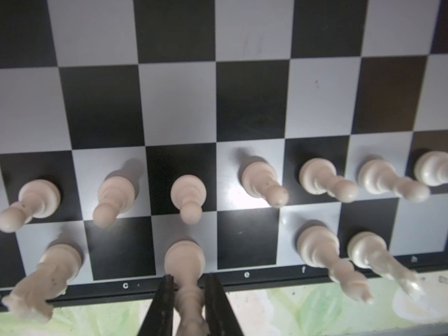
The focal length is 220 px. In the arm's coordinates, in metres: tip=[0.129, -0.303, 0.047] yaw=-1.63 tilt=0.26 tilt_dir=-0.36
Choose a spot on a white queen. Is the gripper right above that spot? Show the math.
White queen: pixel (186, 261)
Spot straight below the gripper: (189, 290)
Error right in the image: about 0.000 m
Error up in the image: about 0.006 m
Image right, in the arm's axes = (cos(yaw), sin(yaw)) = (cos(-1.63), sin(-1.63)) = (-0.059, -0.998)
Image up, in the arm's axes = (-sin(yaw), cos(yaw)) = (0.998, -0.059)
Move = error right * image right + error up * image up = 0.000 * (-0.059, -0.998) + 0.006 * (0.998, -0.059) = (0.006, 0.000) m
Target = tip + move = (0.129, -0.303) + (0.006, 0.000) = (0.135, -0.303) m
Distance to move = sqrt(0.006^2 + 0.000^2) = 0.006 m
Lined up (within 0.02 m)? 0.006 < 0.02, so yes
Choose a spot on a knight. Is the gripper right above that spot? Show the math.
Knight: pixel (53, 268)
Spot straight below the gripper: (189, 290)
Error right in the image: about -0.057 m
Error up in the image: about 0.007 m
Image right, in the arm's axes = (cos(yaw), sin(yaw)) = (cos(-1.63), sin(-1.63)) = (-0.059, -0.998)
Image up, in the arm's axes = (-sin(yaw), cos(yaw)) = (0.998, -0.059)
Move = error right * image right + error up * image up = -0.057 * (-0.059, -0.998) + 0.007 * (0.998, -0.059) = (0.010, 0.056) m
Target = tip + move = (0.129, -0.303) + (0.010, 0.056) = (0.139, -0.247) m
Distance to move = sqrt(0.010^2 + 0.056^2) = 0.057 m
Lined up (within 0.02 m)? 0.057 >= 0.02, so no
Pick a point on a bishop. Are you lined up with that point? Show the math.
Bishop: pixel (319, 248)
Spot straight below the gripper: (189, 290)
Error right in the image: about 0.063 m
Error up in the image: about 0.010 m
Image right, in the arm's axes = (cos(yaw), sin(yaw)) = (cos(-1.63), sin(-1.63)) = (-0.059, -0.998)
Image up, in the arm's axes = (-sin(yaw), cos(yaw)) = (0.998, -0.059)
Move = error right * image right + error up * image up = 0.063 * (-0.059, -0.998) + 0.010 * (0.998, -0.059) = (0.006, -0.063) m
Target = tip + move = (0.129, -0.303) + (0.006, -0.063) = (0.135, -0.366) m
Distance to move = sqrt(0.006^2 + (-0.063)^2) = 0.063 m
Lined up (within 0.02 m)? 0.063 >= 0.02, so no
